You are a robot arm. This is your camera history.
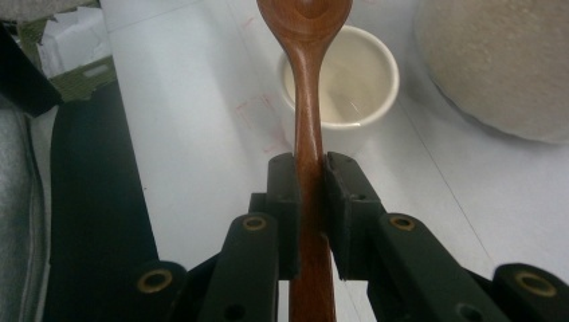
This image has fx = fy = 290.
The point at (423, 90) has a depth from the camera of 8.8 in.
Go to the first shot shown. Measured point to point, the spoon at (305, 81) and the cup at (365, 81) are 3.7 in apart.
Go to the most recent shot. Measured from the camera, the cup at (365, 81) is 7.0 in away.
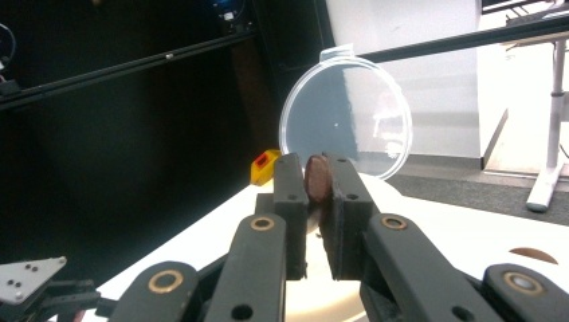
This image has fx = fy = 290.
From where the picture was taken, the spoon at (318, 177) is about 3.7 in away.
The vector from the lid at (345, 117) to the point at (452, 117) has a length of 66.1 in.
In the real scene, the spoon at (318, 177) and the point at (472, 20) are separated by 67.6 in, point to point.
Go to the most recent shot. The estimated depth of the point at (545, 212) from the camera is 51.0 in.
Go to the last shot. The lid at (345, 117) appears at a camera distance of 12.1 in.
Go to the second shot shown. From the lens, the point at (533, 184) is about 58.2 in away.
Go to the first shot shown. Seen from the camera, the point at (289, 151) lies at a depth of 8.4 in.
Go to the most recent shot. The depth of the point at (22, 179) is 38.3 in.
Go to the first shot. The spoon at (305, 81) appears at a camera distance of 3.9 in.
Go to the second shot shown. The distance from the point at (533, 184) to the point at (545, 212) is 9.4 in.
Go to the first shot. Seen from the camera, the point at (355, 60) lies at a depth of 6.9 in.
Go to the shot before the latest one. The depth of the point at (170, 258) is 7.7 in.
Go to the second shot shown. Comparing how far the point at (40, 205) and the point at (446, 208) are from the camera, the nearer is the point at (446, 208).
